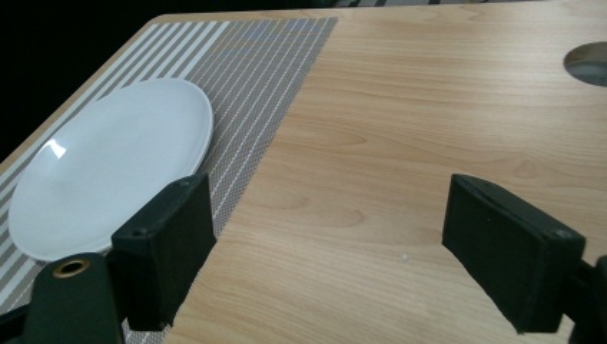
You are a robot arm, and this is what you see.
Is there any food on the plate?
No, the plate is empty.
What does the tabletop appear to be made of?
The tabletop appears to be made of light-coloured wood or a wood-effect laminate.
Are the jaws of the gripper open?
Yes, the jaws are apart with a gap between them.
How far from the camera would you say the spot at pixel column 394, row 95 is? No need to be exact.
26 centimeters.
From where the camera stands, is the placemat @ column 265, row 70 or the spot at pixel column 477, row 136 closer?
The spot at pixel column 477, row 136.
